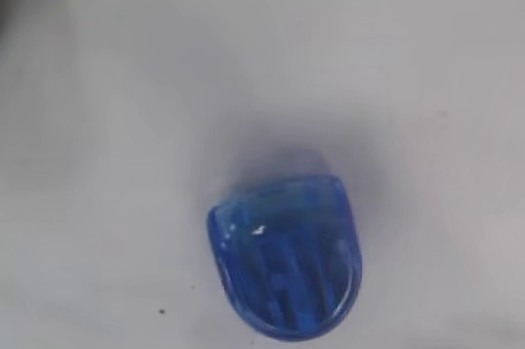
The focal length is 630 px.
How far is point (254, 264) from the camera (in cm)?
15.5
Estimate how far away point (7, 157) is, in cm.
15.9
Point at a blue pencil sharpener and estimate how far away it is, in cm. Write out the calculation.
Position in the image: (284, 245)
Opposite edges: (270, 182), (308, 338)
Size in the image = √((308 − 270)² + (338 − 182)²) = 161 px
True size ≈ 4.1 cm
Depth = focal length × true size / size in the image = 630 × 4.1 / 161 = 16.0 cm
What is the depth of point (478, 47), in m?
0.158
